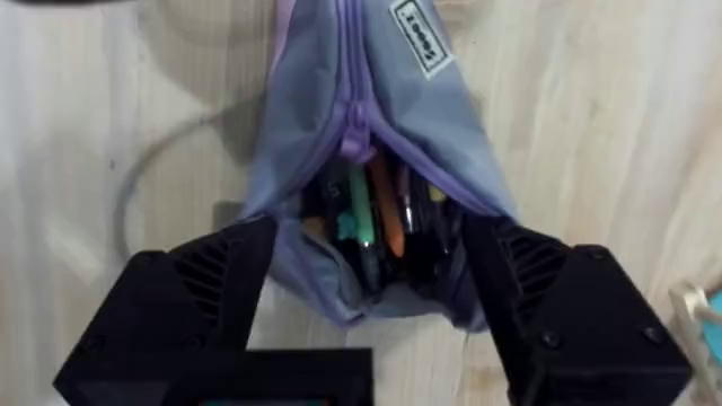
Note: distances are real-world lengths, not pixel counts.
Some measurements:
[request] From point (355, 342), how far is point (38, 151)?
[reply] 235 mm.
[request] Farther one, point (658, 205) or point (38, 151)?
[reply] Point (658, 205).
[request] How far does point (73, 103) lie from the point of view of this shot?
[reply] 240 mm.
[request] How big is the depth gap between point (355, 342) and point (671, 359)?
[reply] 195 mm.
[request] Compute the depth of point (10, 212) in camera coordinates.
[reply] 251 mm.
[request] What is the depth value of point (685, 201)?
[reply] 300 mm.
